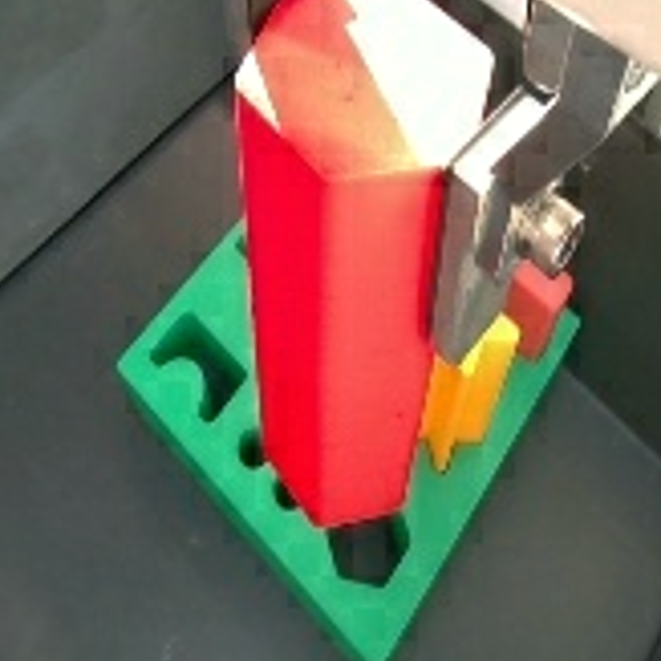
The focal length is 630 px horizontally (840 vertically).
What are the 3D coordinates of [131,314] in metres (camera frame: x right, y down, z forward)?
(-0.158, -0.009, 0.505)

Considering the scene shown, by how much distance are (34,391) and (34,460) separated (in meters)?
0.043

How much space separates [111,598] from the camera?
420mm

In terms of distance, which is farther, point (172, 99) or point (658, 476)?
point (172, 99)

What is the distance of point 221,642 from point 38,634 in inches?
4.72

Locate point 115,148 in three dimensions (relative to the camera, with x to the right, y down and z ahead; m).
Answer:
(-0.186, -0.119, 0.553)

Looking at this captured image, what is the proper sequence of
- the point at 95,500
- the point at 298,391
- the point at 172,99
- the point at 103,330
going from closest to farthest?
1. the point at 298,391
2. the point at 95,500
3. the point at 103,330
4. the point at 172,99

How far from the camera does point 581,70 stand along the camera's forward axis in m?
0.091

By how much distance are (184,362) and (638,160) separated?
30.2 cm

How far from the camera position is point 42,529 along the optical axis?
43.8cm

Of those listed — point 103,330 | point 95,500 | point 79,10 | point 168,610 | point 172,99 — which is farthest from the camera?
point 172,99

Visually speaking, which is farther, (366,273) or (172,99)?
(172,99)

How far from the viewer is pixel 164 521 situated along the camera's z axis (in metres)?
0.440

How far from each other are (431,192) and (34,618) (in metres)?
0.404

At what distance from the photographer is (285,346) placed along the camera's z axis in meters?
0.146

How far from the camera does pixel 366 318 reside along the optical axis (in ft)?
0.429

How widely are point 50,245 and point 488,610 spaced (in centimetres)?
40.6

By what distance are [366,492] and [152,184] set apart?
1.425ft

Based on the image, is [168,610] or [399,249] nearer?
[399,249]

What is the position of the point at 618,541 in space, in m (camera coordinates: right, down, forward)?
(0.200, 0.110, 0.431)

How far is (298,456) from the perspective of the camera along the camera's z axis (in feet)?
0.549

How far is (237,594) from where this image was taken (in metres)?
0.421

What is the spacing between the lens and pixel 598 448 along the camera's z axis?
0.457 metres
